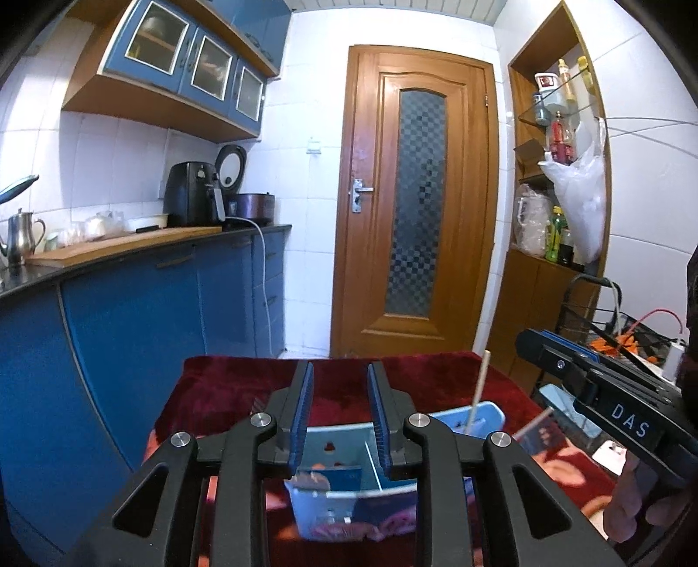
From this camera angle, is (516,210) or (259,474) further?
(516,210)

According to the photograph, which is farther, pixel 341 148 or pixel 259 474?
pixel 341 148

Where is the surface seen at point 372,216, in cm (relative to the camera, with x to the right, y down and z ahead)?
(15.4, -42.6, 135.3)

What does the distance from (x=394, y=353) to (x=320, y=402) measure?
123.5 cm

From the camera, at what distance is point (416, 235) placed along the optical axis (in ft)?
4.452

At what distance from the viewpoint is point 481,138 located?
1132 mm

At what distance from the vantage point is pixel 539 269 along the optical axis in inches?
33.48

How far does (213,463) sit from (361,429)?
154mm

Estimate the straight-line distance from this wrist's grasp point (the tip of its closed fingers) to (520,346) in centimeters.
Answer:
11.1

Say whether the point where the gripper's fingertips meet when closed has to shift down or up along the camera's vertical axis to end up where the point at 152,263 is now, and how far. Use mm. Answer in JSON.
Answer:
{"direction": "up", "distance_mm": 122}

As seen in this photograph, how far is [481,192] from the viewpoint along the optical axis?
4.023ft

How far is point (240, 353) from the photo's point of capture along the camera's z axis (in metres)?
1.094

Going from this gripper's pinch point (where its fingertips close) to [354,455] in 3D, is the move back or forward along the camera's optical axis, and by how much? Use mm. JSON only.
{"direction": "forward", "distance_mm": 74}

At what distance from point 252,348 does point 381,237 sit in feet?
2.808

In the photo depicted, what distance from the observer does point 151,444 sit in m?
0.233

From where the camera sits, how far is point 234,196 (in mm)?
1189

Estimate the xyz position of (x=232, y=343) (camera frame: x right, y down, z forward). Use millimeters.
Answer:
(-447, 184, 1019)

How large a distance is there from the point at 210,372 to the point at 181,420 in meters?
0.123

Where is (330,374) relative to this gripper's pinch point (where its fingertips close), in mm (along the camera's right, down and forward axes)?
(-21, 93, 315)

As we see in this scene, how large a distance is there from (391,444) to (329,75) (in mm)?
1711

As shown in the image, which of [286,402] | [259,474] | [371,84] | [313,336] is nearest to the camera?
[259,474]

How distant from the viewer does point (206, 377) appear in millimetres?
391

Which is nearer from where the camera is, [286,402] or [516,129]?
[286,402]

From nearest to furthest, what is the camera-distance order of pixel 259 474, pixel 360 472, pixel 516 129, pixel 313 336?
pixel 259 474 < pixel 360 472 < pixel 516 129 < pixel 313 336

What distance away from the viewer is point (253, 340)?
1204 millimetres

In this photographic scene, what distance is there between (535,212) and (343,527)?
1.321 m

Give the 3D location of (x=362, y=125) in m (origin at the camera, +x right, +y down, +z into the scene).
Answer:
(0.103, -0.911, 1.212)
